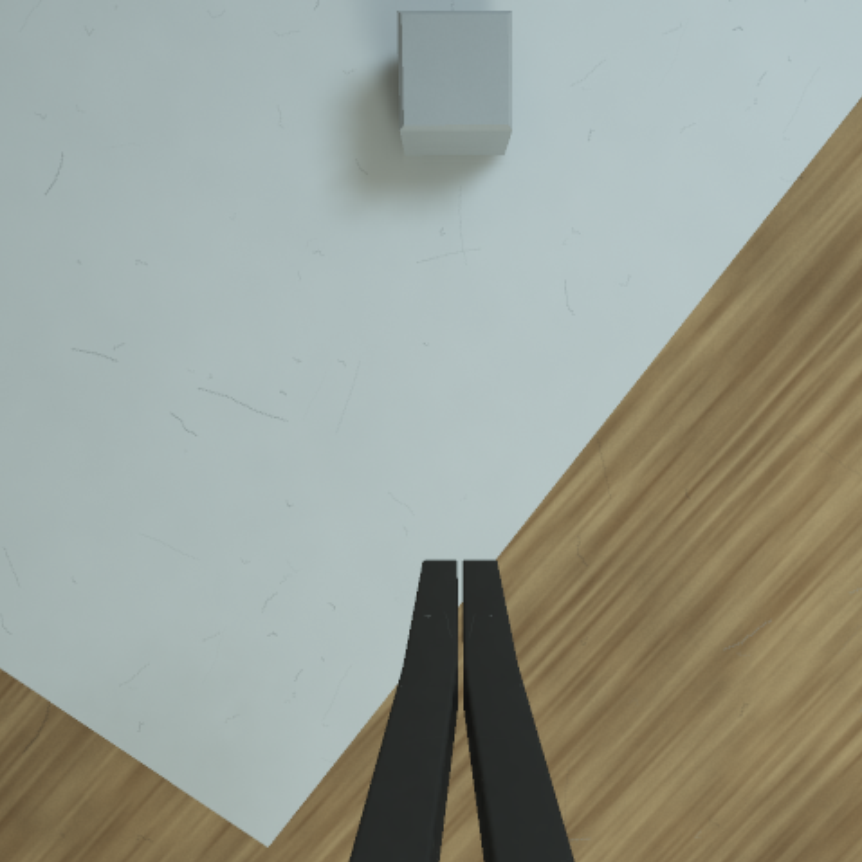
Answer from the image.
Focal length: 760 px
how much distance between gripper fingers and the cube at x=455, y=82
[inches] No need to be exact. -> The Euclidean distance from the gripper fingertips to the cube at x=455, y=82 is 6 inches.
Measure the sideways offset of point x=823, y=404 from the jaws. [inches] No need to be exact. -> The horizontal offset in the image from the tool tip to point x=823, y=404 is 5 inches to the right.
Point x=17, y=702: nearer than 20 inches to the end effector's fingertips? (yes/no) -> Yes.
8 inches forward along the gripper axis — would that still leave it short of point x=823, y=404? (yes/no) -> No.
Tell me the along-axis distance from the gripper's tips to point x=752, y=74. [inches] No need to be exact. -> In the pointing direction, the distance still to close between the jaws and point x=752, y=74 is 7 inches.
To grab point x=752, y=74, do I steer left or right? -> Measured against the claw, point x=752, y=74 lies right.
